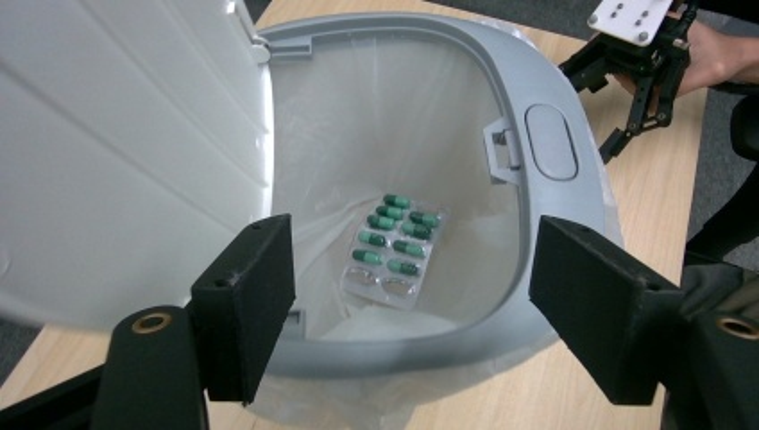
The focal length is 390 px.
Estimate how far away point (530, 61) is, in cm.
20.2
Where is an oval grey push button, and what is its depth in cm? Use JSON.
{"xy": [552, 147], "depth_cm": 17.8}
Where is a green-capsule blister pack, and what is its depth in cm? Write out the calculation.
Location: (400, 232)
Edge pixels: (373, 299), (410, 200)
Size in the image = √((410 - 373)² + (299 - 200)²) = 106 px
Physical size ≈ 7.7 cm
Distance from the camera = focal length · physical size / size in the image = 390 · 7.7 / 106 = 28.3 cm
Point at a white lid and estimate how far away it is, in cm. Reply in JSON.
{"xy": [138, 126], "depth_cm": 12.0}
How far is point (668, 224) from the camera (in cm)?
41.5
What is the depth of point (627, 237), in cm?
41.2
